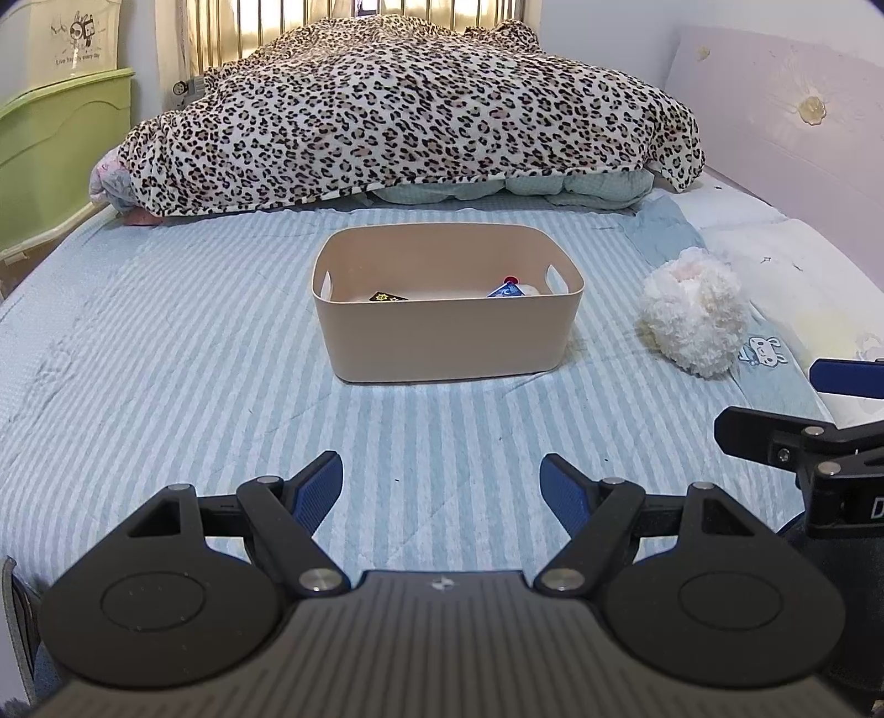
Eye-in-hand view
In this image, is the beige plastic bin located at <449, 332> narrower than 40 cm? Reply YES or NO. Answer: YES
Depth to the fluffy white plush located at <695, 310>, please. Answer: 46 cm
I'd like the distance from the camera to the beige plastic bin located at <449, 332>. Answer: 42 cm
how far apart the beige plastic bin located at <449, 332> and the fluffy white plush located at <695, 310> Answer: 32 cm
